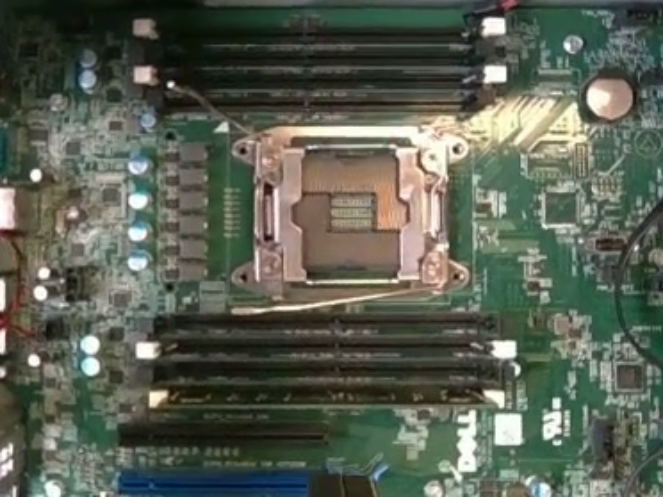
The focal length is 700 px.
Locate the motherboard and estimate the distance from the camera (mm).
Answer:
[565, 230], 313 mm

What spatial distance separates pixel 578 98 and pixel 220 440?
0.707ft

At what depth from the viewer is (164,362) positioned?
0.975ft

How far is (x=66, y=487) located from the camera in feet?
0.987

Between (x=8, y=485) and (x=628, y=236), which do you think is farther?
(x=628, y=236)

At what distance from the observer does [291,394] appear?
0.303 meters

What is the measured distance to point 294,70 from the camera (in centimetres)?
30.5

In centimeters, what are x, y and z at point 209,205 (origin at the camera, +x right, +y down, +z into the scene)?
(-5.3, -1.9, 30.4)

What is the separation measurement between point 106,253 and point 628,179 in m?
0.231

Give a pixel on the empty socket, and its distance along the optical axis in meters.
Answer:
(351, 212), 0.306 meters

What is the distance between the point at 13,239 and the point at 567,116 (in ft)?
0.806

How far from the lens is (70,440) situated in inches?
11.84

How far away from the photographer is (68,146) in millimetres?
299

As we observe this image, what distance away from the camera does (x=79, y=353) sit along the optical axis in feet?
0.986

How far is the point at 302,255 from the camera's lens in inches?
11.96

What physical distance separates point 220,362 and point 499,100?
167mm

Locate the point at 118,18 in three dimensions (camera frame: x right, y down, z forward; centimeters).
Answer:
(-9.4, -10.2, 30.1)
